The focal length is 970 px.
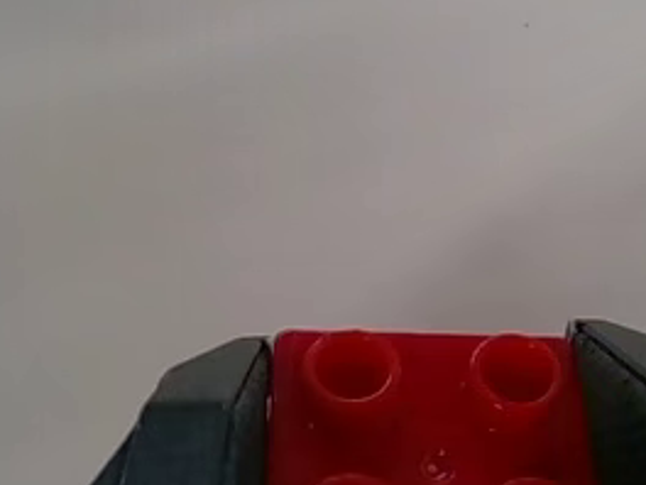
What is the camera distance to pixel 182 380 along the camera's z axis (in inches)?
3.27

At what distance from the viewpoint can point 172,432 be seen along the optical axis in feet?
0.240

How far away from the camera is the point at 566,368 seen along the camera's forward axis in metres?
0.094

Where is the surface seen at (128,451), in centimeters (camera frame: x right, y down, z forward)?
(-1.4, 1.5, 7.2)

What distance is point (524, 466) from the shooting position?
87 millimetres

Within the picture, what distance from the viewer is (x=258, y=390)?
0.285 feet

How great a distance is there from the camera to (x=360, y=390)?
0.307 ft

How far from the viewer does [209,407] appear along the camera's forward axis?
0.076m

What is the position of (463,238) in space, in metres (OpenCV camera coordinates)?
(0.023, -0.001, 0.157)

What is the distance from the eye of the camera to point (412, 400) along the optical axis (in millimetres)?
92

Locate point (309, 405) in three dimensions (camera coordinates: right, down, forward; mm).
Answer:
(-1, 15, 91)

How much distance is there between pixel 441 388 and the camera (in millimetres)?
92
